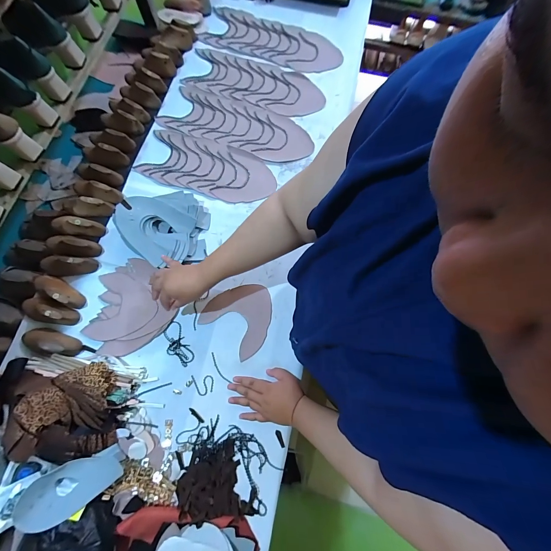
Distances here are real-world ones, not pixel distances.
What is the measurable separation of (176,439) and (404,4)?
1789 millimetres

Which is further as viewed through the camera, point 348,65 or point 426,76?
point 348,65

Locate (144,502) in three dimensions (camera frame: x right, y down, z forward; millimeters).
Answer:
(-263, 456, 523)

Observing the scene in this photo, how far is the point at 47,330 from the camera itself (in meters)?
0.623

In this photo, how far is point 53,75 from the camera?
0.637 meters

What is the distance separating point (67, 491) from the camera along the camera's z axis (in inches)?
19.54

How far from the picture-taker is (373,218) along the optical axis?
0.233 meters

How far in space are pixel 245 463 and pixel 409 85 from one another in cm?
67.9

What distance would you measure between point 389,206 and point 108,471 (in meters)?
0.701

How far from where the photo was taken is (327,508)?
1.056 meters

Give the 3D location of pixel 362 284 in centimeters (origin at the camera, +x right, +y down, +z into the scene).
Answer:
(8.9, 0.9, 26.8)

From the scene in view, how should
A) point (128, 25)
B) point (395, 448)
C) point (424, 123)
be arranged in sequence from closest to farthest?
point (424, 123), point (395, 448), point (128, 25)

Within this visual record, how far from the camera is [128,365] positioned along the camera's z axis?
1.984 feet

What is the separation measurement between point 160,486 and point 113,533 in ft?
0.317

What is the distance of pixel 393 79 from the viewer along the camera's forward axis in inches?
10.10

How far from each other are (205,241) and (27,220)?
629 millimetres

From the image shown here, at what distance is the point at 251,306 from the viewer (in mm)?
645

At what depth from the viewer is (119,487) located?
526mm

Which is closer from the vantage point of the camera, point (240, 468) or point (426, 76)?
point (426, 76)

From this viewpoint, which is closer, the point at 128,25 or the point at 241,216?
the point at 241,216

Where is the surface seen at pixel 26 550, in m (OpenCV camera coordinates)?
(-0.502, 0.554, 0.523)

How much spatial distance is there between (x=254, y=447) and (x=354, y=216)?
0.540m

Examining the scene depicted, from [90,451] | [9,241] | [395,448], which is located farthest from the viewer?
[9,241]
